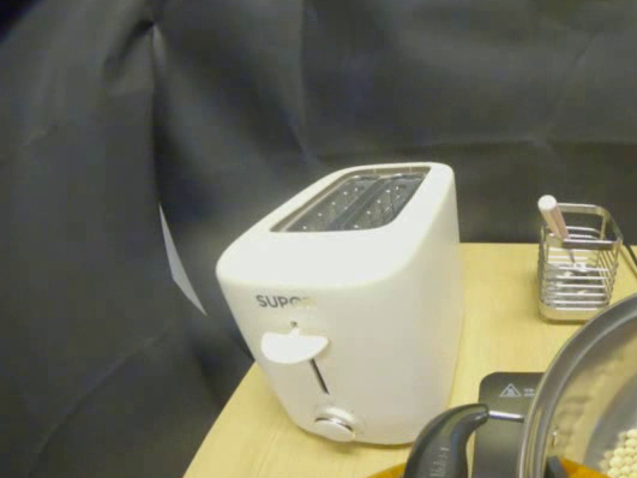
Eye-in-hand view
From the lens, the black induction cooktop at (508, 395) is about 218 mm away.
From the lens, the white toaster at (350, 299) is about 189 mm away.
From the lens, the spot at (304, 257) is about 210 mm away.
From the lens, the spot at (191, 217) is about 723 mm away.
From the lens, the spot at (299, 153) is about 612 mm away.
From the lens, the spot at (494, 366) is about 308 mm away.
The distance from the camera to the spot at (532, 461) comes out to 103 mm.
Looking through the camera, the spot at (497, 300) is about 404 mm away.
